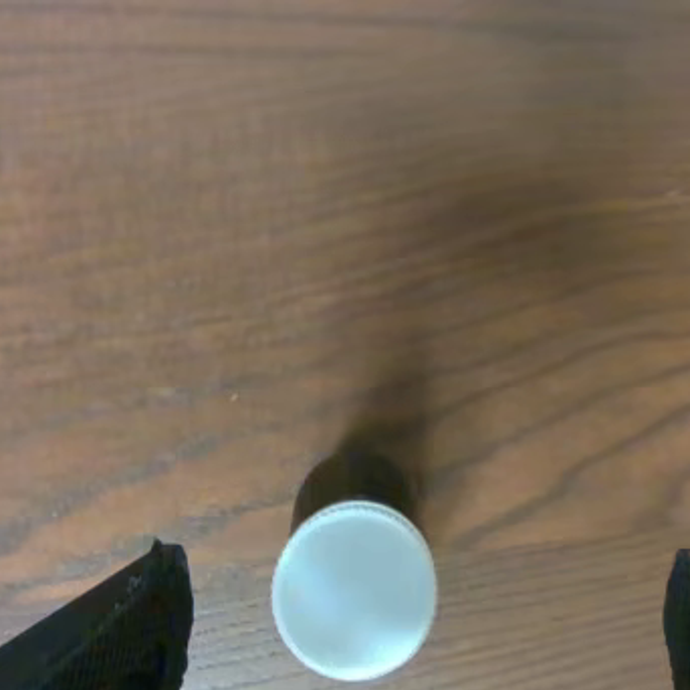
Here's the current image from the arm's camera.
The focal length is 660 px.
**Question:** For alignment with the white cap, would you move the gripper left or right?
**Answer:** left

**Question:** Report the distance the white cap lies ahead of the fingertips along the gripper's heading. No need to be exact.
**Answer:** roughly 18 mm

